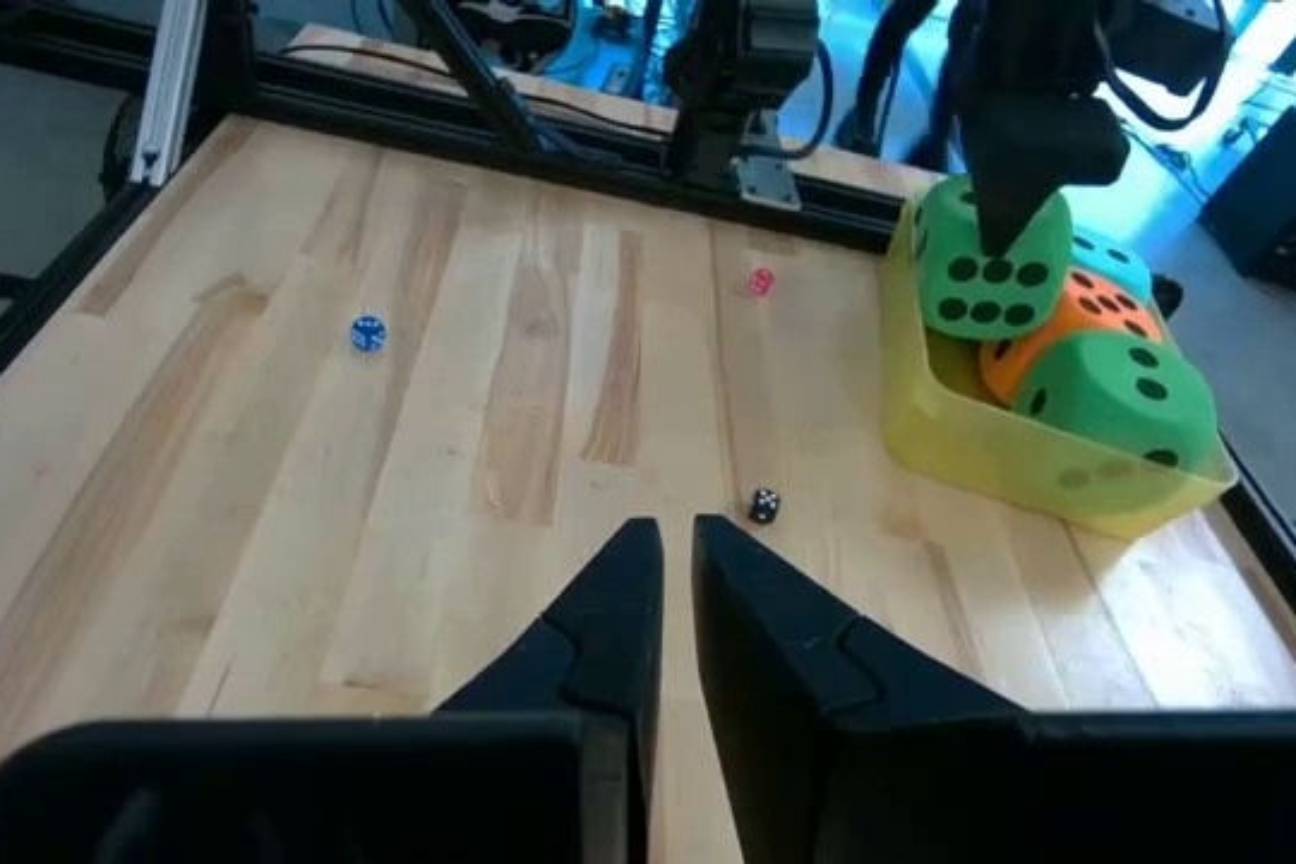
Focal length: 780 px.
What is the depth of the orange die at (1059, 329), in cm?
48.7
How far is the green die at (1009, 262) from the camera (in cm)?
43.8
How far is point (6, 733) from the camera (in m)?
0.27
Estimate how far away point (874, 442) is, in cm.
48.5
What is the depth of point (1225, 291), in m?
2.89
